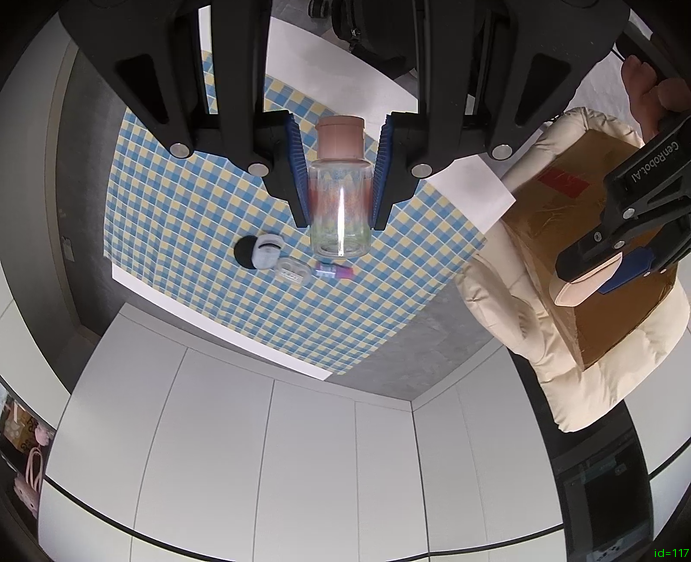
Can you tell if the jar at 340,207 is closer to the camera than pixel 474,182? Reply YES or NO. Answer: YES
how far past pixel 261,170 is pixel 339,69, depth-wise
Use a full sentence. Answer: The distance from the camera to pixel 339,69 minus the distance to pixel 261,170 comes out to 15.7 cm.
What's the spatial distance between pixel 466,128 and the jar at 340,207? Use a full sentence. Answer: The distance from pixel 466,128 to the jar at 340,207 is 5.7 cm.
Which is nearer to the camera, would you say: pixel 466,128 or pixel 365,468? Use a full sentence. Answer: The nearer to the camera, of pixel 466,128 and pixel 365,468, is pixel 466,128.
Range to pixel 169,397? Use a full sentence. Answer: The estimated depth of pixel 169,397 from the camera is 89.9 cm.
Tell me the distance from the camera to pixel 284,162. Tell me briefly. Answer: Pixel 284,162 appears at a camera distance of 7.5 cm.
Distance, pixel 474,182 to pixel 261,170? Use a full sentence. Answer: A straight line from pixel 474,182 to pixel 261,170 would be 33.8 cm long.
